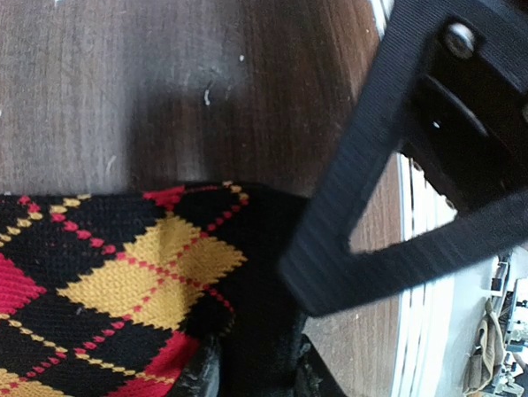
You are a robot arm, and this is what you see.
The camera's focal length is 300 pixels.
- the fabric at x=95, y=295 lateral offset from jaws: left by 0.040 meters
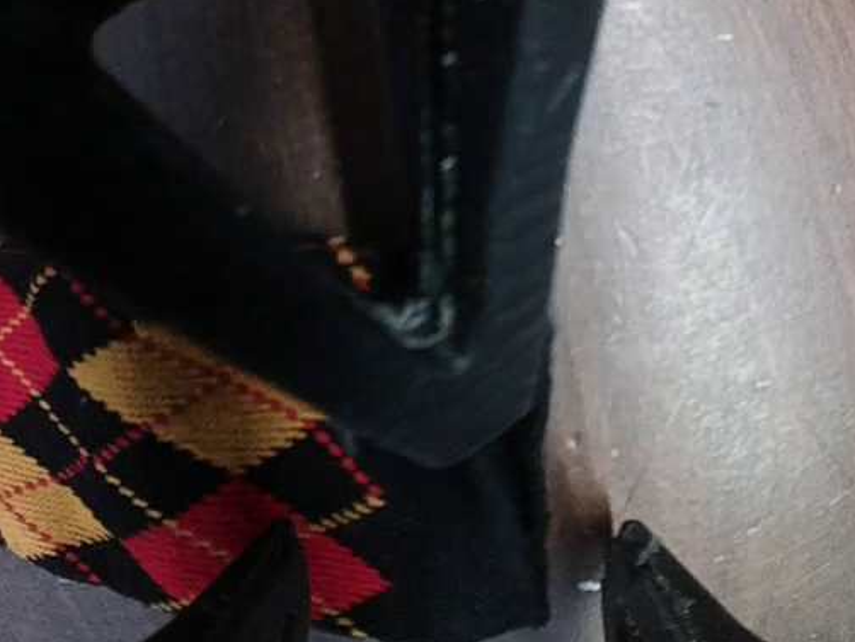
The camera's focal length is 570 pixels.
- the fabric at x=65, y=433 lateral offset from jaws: left by 0.079 meters
